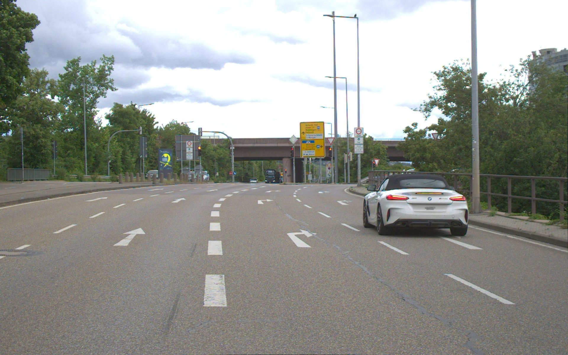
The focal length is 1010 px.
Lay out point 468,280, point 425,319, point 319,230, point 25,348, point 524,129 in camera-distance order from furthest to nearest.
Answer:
point 524,129
point 319,230
point 468,280
point 425,319
point 25,348

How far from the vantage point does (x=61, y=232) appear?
2154 centimetres

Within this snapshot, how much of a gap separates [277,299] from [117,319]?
222cm

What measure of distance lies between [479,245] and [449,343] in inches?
433

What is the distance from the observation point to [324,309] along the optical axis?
421 inches

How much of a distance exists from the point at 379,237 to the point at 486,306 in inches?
406

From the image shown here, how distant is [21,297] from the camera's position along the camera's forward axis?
11.1m

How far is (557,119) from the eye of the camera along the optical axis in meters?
33.4

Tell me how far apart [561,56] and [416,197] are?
17.0m

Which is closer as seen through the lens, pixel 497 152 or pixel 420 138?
pixel 497 152

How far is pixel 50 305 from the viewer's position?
10635 mm

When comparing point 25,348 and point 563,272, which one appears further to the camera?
point 563,272

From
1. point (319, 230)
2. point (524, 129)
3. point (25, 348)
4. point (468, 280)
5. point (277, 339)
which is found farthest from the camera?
point (524, 129)

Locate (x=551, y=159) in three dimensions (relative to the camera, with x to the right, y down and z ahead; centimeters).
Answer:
(810, -42, 3045)

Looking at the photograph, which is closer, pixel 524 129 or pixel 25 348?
pixel 25 348

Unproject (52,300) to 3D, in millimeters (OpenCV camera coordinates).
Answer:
(-2484, 1353, 10951)

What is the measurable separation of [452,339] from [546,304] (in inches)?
106

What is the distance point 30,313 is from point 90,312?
1.93 feet

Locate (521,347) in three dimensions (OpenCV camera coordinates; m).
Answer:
(2.04, 1.47, 8.64)

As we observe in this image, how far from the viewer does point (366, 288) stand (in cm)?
1242

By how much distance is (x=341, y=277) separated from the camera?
13.7 m

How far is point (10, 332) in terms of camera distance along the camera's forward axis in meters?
8.86

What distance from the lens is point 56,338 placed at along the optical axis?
865 cm
